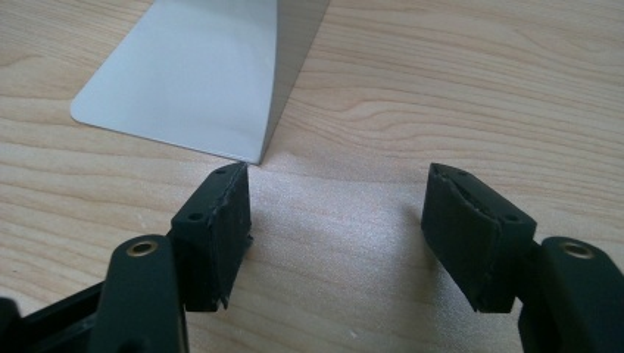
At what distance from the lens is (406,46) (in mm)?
152

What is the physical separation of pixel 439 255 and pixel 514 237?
0.088 feet

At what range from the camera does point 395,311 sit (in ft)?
0.31

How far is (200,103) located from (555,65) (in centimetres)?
16.1

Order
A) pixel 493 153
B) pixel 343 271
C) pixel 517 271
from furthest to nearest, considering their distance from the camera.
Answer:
pixel 493 153
pixel 343 271
pixel 517 271

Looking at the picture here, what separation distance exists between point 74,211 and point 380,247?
0.10m

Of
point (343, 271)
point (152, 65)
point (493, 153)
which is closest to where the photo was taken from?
point (343, 271)

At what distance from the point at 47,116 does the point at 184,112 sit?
0.06 meters

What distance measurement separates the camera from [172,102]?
0.13 meters

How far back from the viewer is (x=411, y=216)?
0.360 feet

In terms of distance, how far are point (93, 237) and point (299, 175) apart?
0.236 feet

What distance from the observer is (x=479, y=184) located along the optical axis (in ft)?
0.26

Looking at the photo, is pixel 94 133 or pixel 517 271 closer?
pixel 517 271

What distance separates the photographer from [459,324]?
9.3cm

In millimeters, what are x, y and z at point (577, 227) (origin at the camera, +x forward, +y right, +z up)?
(109, 91, -18)

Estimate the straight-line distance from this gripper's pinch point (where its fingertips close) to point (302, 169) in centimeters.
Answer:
1.6

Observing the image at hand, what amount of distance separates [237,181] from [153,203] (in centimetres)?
4.6

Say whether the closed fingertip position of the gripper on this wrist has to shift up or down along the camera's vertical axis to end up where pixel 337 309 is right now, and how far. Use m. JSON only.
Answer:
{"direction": "down", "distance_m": 0.033}

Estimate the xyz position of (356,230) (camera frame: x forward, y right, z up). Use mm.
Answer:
(107, 15, -18)

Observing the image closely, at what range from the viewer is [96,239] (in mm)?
105

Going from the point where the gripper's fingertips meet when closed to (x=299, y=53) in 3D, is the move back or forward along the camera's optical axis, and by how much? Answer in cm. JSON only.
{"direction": "forward", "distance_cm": 3.6}

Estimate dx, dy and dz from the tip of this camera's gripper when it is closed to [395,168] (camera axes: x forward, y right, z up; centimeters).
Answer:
(0.6, 2.2, 0.9)

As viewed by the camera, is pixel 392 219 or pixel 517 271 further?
pixel 392 219

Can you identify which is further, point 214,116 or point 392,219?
point 214,116

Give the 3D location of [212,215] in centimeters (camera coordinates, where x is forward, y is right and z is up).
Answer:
(6.6, -2.0, -0.8)

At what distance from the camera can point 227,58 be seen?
146 millimetres

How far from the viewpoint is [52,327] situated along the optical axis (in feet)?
0.20
